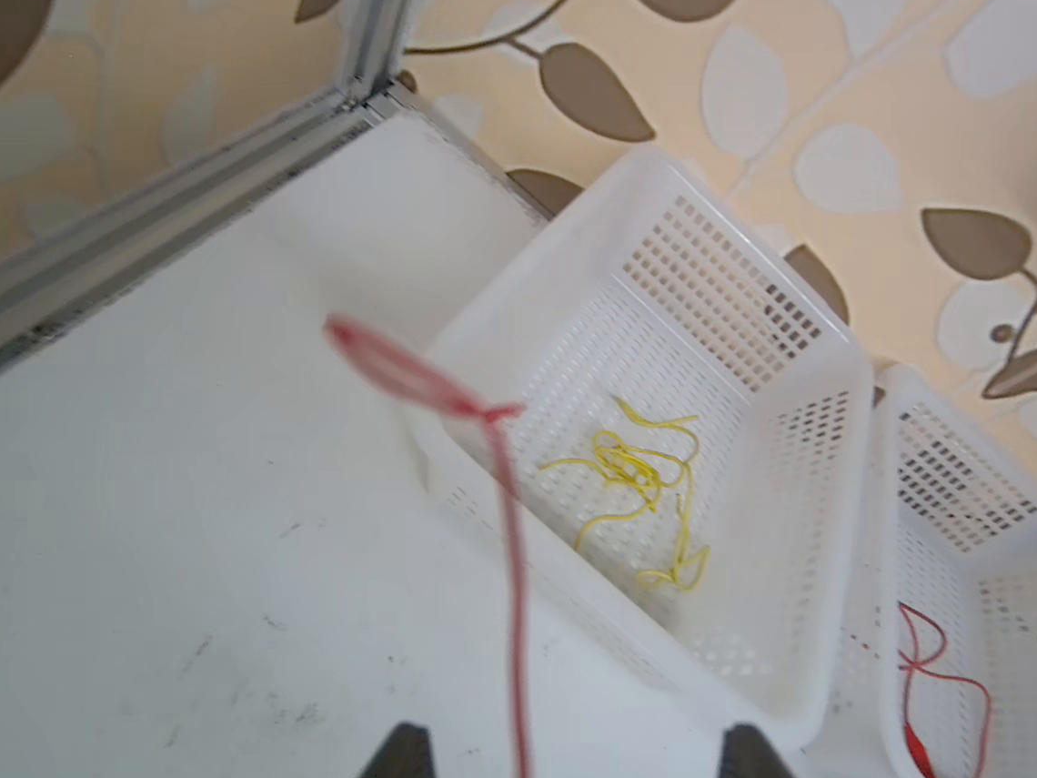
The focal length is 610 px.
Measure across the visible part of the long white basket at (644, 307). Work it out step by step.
Physical size ≈ 26.2 cm
Edge pixels: (504, 272), (841, 606)
Size in pixels = √((841 - 504)² + (606 - 272)²) = 474 px
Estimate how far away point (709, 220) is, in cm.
50.3
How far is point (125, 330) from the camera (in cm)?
32.4
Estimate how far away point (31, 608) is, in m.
0.255
